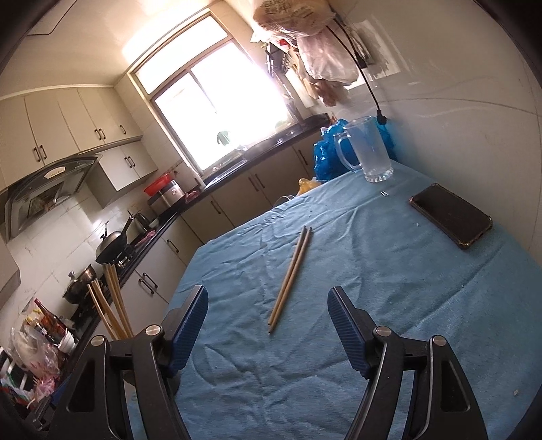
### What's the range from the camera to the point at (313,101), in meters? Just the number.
1.292

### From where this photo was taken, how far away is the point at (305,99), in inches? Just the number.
55.5

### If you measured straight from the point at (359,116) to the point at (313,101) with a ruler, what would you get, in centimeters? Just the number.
70.1

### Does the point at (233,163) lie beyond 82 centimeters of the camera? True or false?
true

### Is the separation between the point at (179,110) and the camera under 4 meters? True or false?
true

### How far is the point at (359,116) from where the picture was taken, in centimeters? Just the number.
76.3

